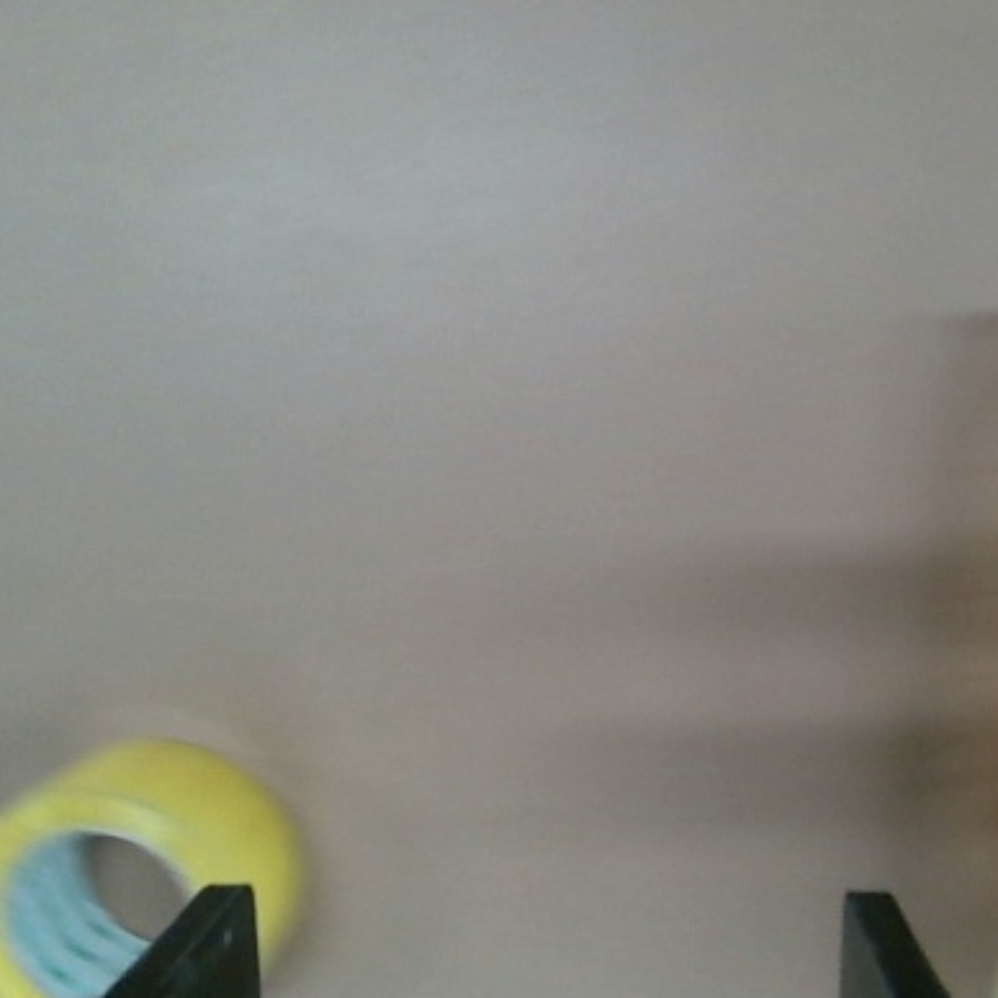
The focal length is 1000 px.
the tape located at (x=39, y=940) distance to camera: 0.371 m.
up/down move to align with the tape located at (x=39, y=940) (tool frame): 0.110 m down.
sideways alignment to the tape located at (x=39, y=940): 0.208 m to the left.
